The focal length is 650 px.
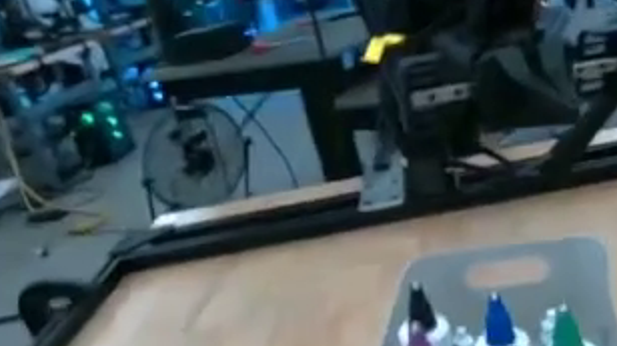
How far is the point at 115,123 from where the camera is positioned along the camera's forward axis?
4.665 meters

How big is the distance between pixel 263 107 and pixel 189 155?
0.516 m

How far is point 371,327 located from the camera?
1.745 feet

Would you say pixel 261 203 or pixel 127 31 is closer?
pixel 261 203

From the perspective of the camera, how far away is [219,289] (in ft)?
2.232

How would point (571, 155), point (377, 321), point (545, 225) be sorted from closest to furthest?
point (377, 321), point (545, 225), point (571, 155)

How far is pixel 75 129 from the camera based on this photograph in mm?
4542

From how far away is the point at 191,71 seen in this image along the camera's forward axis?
1.258 m

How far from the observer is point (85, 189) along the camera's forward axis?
14.094 ft

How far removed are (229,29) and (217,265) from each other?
63.3 centimetres

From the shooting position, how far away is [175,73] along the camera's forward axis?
1.274 m

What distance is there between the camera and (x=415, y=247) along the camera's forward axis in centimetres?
65.0

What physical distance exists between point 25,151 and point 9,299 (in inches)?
57.44

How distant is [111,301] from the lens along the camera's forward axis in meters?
0.726

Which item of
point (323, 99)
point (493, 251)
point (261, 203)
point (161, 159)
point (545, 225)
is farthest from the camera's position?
point (161, 159)

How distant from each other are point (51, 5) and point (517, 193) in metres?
4.704

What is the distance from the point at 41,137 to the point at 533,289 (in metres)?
4.097

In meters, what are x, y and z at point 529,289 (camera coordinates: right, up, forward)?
(0.154, -0.080, 0.431)

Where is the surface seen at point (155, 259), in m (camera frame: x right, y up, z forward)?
(-0.169, -0.100, 0.779)

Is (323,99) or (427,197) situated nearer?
(427,197)

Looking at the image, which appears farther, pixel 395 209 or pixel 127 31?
pixel 127 31

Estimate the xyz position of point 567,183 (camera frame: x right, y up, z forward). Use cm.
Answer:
(28.7, -0.9, 68.7)

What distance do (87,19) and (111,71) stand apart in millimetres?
391
